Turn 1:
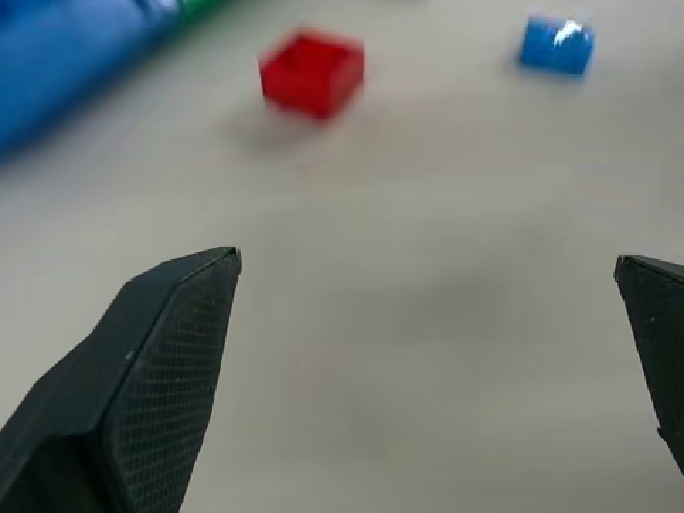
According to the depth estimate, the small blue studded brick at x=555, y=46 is twenty-five centimetres from the camera.
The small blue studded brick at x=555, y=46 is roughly three centimetres across.
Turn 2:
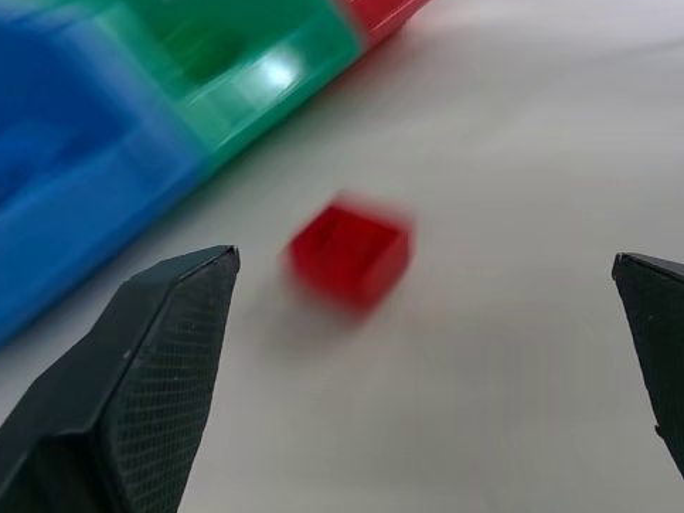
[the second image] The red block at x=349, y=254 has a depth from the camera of eighteen centimetres.
